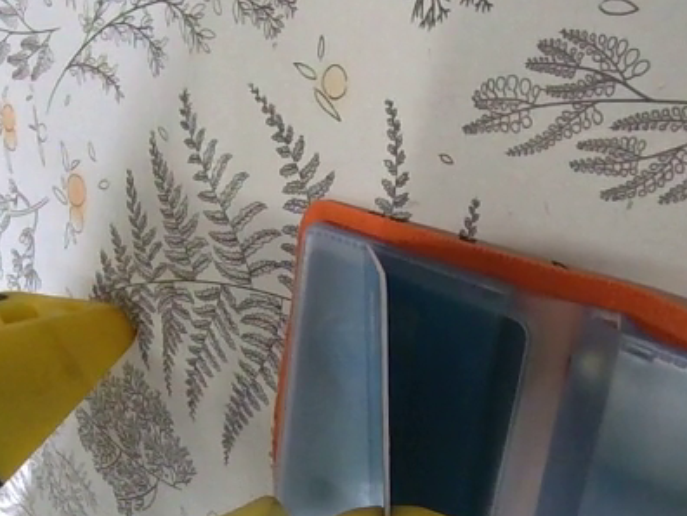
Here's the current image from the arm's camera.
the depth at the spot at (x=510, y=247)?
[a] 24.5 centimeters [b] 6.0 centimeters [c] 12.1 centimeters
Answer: [c]
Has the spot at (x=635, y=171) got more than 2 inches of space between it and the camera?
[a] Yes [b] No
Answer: [a]
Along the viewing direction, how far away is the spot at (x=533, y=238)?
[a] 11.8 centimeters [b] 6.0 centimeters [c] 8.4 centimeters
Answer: [a]
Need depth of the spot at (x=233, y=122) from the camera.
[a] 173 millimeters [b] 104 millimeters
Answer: [a]
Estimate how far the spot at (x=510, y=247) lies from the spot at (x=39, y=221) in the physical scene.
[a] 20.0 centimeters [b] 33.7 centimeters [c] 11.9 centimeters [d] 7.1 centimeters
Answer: [a]
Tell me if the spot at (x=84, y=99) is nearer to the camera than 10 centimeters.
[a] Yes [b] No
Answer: [b]
